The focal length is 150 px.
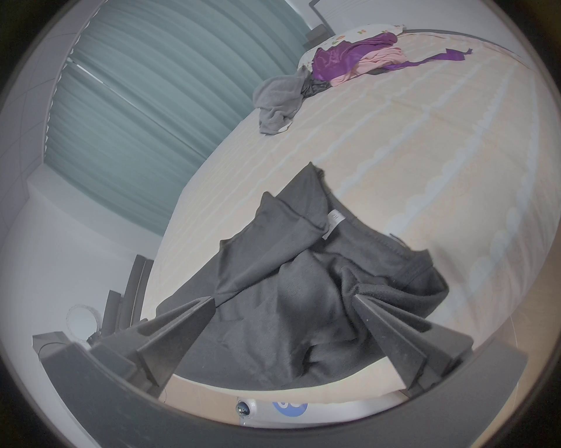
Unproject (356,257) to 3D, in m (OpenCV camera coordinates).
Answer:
(0.063, 0.028, 0.115)

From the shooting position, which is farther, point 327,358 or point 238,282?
point 238,282

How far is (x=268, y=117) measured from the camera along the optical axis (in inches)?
13.41

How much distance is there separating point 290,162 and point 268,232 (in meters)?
0.14

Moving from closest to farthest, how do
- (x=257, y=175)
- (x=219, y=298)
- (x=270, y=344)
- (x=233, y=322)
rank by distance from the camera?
(x=270, y=344)
(x=233, y=322)
(x=219, y=298)
(x=257, y=175)

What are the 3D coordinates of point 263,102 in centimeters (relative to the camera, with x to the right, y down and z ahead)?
(-4.5, -34.1, 35.3)

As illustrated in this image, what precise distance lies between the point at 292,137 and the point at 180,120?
151.9cm

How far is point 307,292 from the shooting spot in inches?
4.42

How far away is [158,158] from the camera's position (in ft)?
4.29

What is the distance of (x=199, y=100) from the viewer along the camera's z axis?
1.05 m

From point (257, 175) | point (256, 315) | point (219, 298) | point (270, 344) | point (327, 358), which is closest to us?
point (327, 358)

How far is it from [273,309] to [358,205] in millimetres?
133

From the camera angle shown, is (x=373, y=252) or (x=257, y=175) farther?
(x=257, y=175)

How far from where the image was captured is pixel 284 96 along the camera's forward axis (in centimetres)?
35.6

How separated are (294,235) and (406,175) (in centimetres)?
13.1

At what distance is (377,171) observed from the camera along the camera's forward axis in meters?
0.14

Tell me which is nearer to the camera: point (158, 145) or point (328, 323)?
point (328, 323)

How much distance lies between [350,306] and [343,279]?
2.0cm

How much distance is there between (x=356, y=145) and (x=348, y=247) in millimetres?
149

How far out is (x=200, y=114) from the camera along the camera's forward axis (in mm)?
1138

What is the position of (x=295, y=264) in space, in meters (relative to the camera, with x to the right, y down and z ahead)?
(0.014, 0.036, 0.132)

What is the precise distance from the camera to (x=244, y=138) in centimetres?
62.3

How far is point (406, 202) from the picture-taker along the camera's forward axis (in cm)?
11.2
